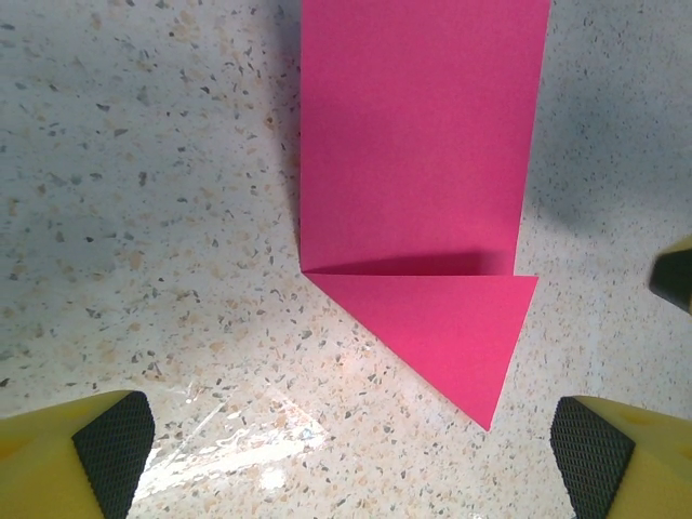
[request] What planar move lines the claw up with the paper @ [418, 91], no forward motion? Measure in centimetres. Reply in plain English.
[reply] Needs 2.3cm right and 5.8cm up to point at the paper.
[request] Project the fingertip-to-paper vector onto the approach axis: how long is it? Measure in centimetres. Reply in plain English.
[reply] About 9.6cm.
